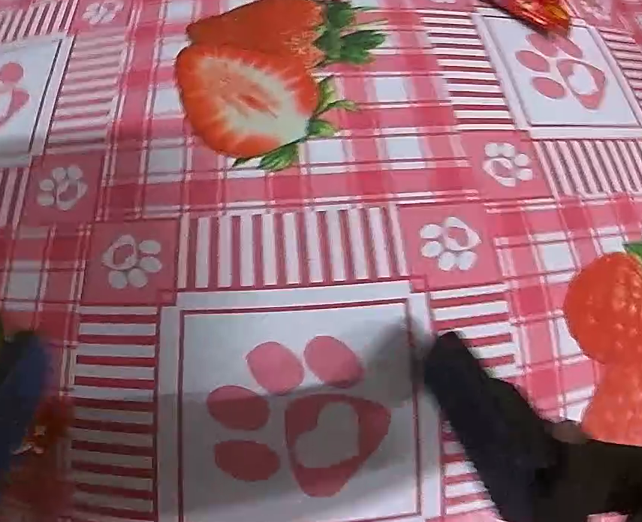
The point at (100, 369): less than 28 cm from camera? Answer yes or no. Yes.
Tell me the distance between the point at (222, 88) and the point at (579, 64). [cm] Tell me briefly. Around 15.8 cm.
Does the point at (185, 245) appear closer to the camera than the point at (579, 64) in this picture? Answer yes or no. Yes.
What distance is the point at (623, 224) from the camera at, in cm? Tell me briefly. Maybe 14.6 cm.
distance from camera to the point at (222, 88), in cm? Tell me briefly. Around 15.5 cm.
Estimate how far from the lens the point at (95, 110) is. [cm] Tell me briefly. About 14.9 cm.
